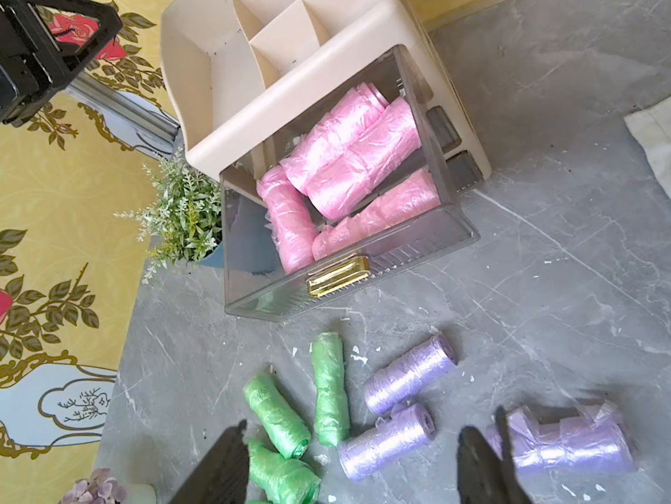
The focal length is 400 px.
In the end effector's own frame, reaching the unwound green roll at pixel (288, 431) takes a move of 6.3 centimeters to the left, 31.3 centimeters down and 24.1 centimeters forward.
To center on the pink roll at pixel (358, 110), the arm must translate right.
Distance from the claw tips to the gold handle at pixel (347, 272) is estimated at 17.1 centimeters.
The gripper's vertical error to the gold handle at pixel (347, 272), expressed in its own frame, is 5.9 centimeters down.
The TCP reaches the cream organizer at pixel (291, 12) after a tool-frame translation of 4.0 centimeters to the left, 8.6 centimeters up and 26.5 centimeters forward.
